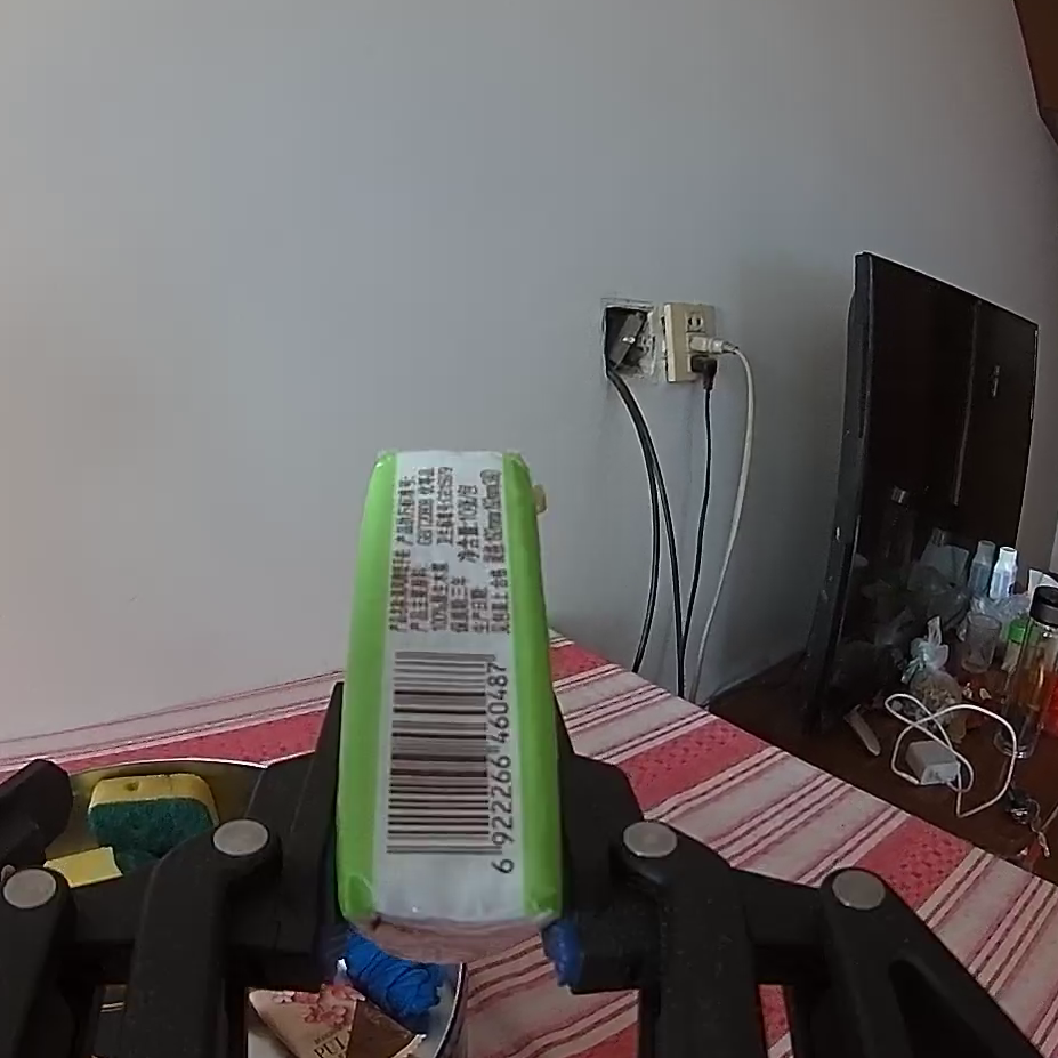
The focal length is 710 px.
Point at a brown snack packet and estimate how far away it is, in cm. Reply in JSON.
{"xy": [345, 1050], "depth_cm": 21.5}
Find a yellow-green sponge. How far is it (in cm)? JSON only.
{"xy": [151, 805], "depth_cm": 30.6}
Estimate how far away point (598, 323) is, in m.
0.642
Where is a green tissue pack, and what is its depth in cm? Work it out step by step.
Pixel: (447, 685)
Endpoints: (342, 704), (555, 704)
Size in the image = 555 − 342 = 213 px
True size ≈ 2.6 cm
Depth = focal length × true size / size in the image = 710 × 2.6 / 213 = 8.7 cm
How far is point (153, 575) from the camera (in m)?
0.492
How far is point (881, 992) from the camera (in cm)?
4.9
